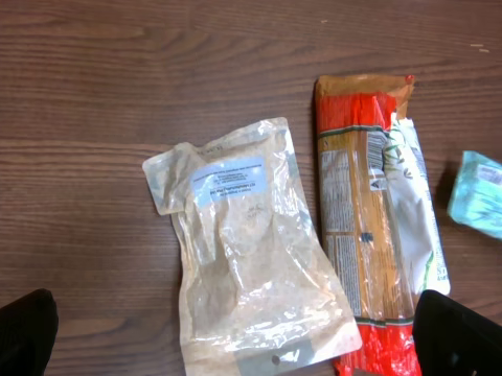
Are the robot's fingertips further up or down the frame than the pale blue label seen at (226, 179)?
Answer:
In the frame, the robot's fingertips appear further down.
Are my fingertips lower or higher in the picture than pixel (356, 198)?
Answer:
The fingertips are lower in the picture.
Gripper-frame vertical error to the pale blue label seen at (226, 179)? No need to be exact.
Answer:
You'd move 2 inches down.
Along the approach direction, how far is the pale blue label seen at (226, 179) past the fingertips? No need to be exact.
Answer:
Around 8 inches to go.
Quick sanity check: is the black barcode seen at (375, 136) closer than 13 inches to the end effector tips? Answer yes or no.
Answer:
Yes.
